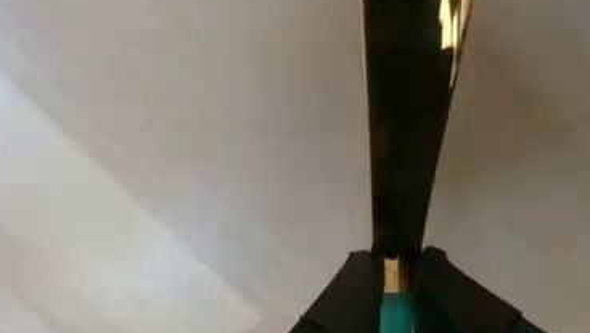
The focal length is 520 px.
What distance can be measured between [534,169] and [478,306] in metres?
0.05

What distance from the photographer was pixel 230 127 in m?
0.13

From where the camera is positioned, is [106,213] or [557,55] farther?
[106,213]

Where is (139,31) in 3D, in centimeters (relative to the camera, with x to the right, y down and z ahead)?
(-3.5, -3.1, 12.5)

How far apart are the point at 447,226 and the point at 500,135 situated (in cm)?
2.6

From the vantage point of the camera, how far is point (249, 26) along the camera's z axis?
116mm

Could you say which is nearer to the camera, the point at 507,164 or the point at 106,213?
the point at 507,164

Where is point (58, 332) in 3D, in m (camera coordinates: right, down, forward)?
(-0.081, 0.057, 0.184)

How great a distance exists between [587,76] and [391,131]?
0.141 ft

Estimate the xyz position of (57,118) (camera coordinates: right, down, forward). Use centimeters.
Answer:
(-6.2, -1.2, 14.3)

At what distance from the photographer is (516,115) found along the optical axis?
0.11 meters

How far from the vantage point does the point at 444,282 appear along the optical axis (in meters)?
0.08

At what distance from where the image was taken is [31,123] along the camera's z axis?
0.481 feet

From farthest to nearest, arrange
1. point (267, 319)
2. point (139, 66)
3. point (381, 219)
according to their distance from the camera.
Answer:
1. point (267, 319)
2. point (139, 66)
3. point (381, 219)

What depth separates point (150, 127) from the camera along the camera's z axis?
13.6 centimetres

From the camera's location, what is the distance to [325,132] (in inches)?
4.77

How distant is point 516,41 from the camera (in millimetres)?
100

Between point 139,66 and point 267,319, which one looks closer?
point 139,66

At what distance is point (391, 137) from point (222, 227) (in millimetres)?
66

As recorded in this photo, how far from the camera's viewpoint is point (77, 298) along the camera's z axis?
173mm

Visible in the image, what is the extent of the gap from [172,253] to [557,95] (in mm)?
108

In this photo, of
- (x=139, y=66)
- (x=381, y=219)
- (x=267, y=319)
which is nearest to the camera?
(x=381, y=219)

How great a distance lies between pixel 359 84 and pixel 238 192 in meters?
0.04
